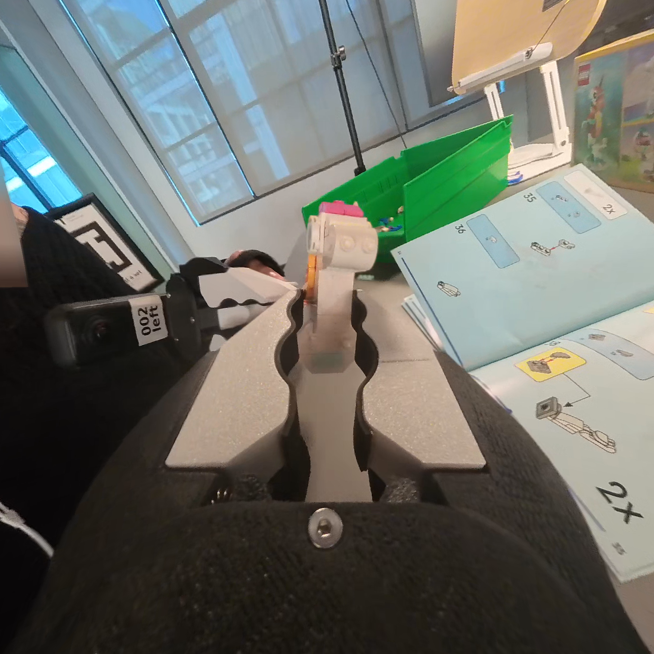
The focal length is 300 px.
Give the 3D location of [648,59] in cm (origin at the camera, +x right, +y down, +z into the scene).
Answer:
(30.0, -25.0, 27.3)

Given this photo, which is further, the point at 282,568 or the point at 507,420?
the point at 507,420

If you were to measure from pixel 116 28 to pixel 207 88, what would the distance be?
0.758 meters

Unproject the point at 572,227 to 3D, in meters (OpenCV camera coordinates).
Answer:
(0.192, -0.078, 0.232)

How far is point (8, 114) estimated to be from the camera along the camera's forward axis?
2571 millimetres

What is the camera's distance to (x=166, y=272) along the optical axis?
306.3 centimetres

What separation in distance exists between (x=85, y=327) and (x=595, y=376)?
0.317m

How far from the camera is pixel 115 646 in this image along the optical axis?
4.0 cm

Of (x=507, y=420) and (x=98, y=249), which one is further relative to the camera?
(x=98, y=249)

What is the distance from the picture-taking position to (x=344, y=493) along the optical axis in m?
0.186

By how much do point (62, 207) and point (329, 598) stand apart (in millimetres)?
1137

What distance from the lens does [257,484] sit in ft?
0.199

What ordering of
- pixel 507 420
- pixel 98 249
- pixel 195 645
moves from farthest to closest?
pixel 98 249
pixel 507 420
pixel 195 645

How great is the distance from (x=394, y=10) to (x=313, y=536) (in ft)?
10.471

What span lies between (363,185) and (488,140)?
210 millimetres

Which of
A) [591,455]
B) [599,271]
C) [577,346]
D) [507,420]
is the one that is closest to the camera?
[507,420]

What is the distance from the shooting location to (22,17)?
2146 mm

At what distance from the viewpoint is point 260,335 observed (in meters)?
0.103

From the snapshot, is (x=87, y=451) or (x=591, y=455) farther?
(x=87, y=451)

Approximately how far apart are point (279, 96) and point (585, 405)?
3104mm

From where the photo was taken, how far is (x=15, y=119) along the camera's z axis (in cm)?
259.4

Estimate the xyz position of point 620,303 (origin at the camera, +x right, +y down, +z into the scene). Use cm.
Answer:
(20.4, -1.7, 20.9)

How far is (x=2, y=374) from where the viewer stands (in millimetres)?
225
